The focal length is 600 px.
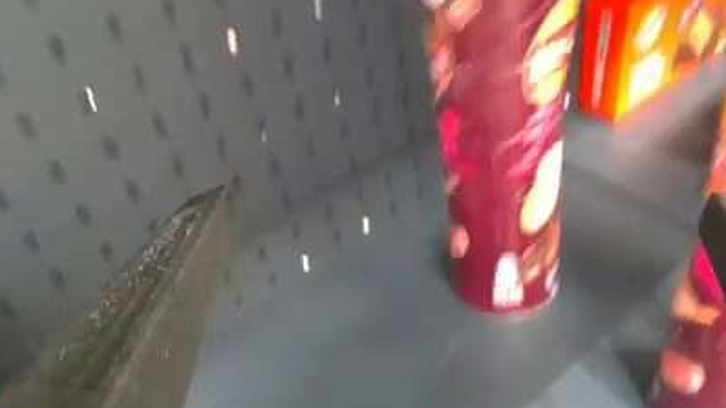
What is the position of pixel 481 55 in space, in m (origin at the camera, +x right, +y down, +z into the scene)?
(0.052, -0.064, 0.260)

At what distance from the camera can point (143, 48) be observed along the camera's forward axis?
11.26 inches

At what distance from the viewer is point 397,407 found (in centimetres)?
30.7

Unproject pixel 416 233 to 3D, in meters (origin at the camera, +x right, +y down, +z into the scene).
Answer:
(0.038, 0.021, 0.419)

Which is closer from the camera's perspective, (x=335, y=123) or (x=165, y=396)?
(x=165, y=396)

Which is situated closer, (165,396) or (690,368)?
(165,396)

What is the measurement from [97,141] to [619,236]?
312 millimetres

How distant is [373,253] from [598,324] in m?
0.153

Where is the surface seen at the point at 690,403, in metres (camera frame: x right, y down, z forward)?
(0.147, 0.089, 0.251)

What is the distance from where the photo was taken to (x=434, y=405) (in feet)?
1.000

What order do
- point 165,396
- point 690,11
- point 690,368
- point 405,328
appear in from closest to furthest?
point 165,396 → point 690,368 → point 405,328 → point 690,11

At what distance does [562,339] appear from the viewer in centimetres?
32.6

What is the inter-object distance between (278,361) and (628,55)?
34.0 centimetres

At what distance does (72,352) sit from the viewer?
3.33 inches

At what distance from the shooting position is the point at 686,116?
0.488 m

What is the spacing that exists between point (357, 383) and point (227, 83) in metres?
0.172

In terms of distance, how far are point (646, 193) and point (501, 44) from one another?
0.751 ft

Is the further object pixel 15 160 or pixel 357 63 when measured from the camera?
pixel 357 63

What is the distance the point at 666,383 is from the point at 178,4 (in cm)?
28.5

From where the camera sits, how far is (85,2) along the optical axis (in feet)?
0.867

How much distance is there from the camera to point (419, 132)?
414 mm

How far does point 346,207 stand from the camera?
401mm

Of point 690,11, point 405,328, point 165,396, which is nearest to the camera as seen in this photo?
point 165,396
